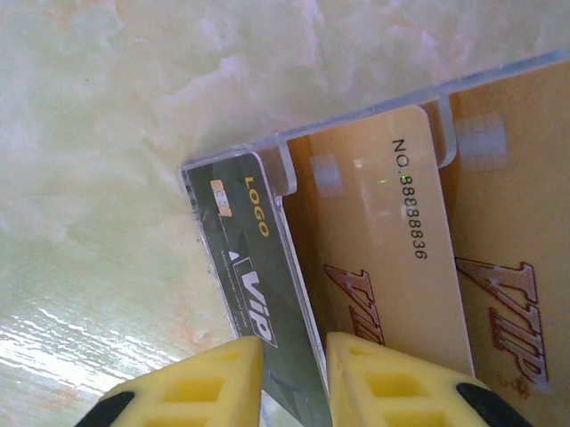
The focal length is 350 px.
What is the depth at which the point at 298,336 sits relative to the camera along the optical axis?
89 millimetres

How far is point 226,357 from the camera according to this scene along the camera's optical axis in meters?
0.08

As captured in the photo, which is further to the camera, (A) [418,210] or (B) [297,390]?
(B) [297,390]

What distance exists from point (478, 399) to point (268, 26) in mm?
123

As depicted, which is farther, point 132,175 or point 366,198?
point 132,175

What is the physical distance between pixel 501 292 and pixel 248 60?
104mm

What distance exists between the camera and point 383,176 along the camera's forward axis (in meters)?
0.07

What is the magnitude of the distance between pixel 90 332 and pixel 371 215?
114mm

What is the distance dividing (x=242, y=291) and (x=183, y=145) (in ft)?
0.18

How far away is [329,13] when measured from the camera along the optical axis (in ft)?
0.41

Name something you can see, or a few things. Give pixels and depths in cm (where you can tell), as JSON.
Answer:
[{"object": "black credit card", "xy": [258, 267], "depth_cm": 9.6}, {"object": "clear slotted rack", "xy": [287, 165]}]

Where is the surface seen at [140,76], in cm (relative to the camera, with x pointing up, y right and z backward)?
(4.7, -5.0, -11.7)

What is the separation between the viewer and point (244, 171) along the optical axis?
0.278ft

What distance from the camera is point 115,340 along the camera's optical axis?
0.424 ft

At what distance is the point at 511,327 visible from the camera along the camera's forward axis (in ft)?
0.24

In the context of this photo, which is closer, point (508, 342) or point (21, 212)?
point (508, 342)

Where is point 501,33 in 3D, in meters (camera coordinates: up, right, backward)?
(0.072, 0.085, -0.136)

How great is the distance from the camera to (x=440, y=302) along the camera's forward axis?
0.231ft
